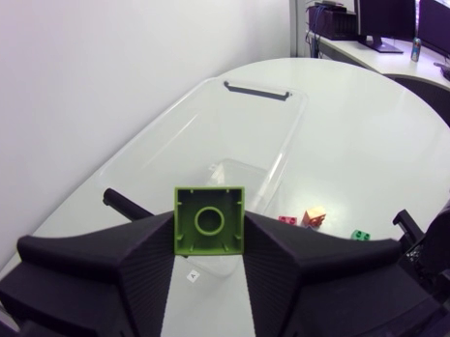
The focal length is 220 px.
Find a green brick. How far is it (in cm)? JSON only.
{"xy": [210, 221], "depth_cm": 10.0}
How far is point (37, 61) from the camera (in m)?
0.312
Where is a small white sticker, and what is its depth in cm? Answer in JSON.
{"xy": [194, 276], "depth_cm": 30.5}
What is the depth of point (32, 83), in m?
0.323
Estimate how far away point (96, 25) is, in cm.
39.2
